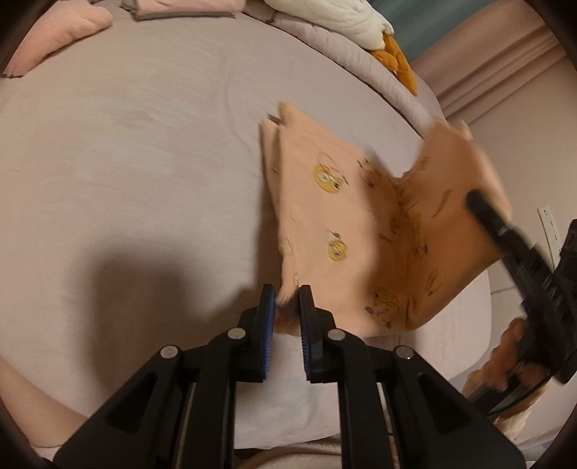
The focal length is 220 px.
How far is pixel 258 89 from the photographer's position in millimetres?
236

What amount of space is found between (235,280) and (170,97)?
188 mm

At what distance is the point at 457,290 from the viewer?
0.460 ft

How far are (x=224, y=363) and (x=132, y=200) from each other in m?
0.126

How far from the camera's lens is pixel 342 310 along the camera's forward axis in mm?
167

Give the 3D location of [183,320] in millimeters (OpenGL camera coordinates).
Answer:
(-65, -51, -118)

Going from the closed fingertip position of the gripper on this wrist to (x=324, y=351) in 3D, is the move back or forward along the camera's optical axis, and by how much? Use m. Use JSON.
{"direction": "back", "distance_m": 0.058}

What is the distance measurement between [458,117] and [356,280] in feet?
5.923

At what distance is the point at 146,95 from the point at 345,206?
23.0 cm

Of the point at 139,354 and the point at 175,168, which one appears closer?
the point at 139,354

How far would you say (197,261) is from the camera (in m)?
0.136

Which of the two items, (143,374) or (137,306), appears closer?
(143,374)

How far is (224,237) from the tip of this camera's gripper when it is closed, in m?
0.061

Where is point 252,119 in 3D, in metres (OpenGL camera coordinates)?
(-0.038, 0.123, -0.207)

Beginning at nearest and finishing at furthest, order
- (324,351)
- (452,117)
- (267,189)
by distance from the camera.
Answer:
(324,351) < (267,189) < (452,117)

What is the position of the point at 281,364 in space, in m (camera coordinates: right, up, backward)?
(-0.006, -0.091, -0.140)

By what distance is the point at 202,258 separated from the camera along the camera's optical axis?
13.8 cm

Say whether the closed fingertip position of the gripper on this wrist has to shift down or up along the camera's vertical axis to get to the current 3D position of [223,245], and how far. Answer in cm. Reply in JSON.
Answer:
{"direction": "up", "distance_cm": 2.9}

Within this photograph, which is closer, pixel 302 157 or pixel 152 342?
pixel 152 342

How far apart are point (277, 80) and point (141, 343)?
0.351 metres

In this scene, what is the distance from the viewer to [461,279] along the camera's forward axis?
0.441ft

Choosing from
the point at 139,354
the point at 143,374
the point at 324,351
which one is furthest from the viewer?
the point at 139,354

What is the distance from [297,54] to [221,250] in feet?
1.541

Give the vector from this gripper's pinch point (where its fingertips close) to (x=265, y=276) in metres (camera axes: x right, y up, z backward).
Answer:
(-0.017, 0.006, -0.026)

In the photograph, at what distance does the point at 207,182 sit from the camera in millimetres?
158

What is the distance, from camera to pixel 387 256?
0.215 m

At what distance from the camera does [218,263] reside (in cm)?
14.3
